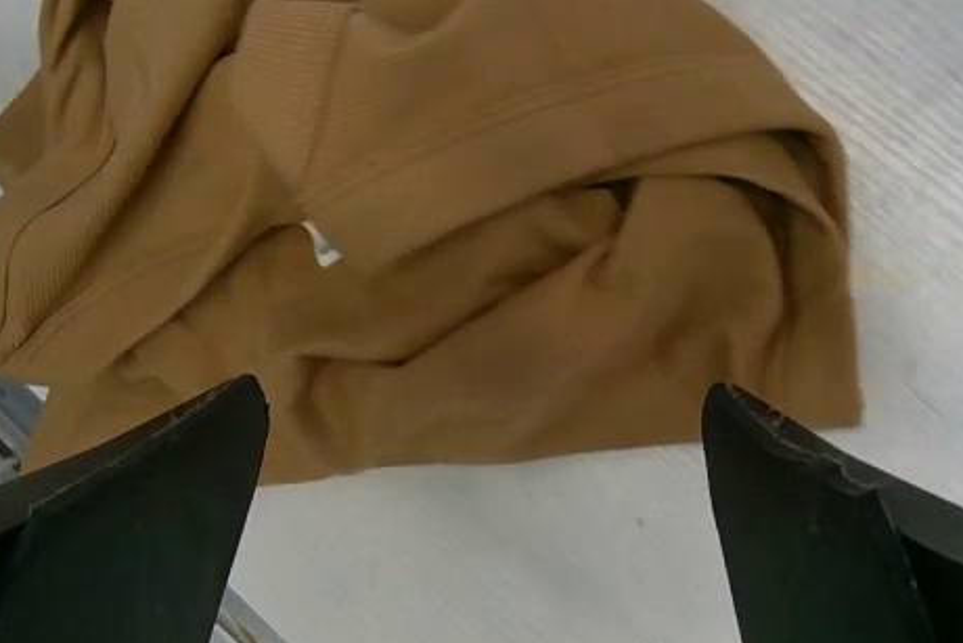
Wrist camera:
Teleop check — nudging the hand 3 cm forward, would it still be short of the cloth located at 495,200?
Answer: Yes.
How far laterally do the gripper fingers have to travel to be aligned with the cloth located at 495,200? Answer in a sentence.
Answer: It's 0.1 cm right.
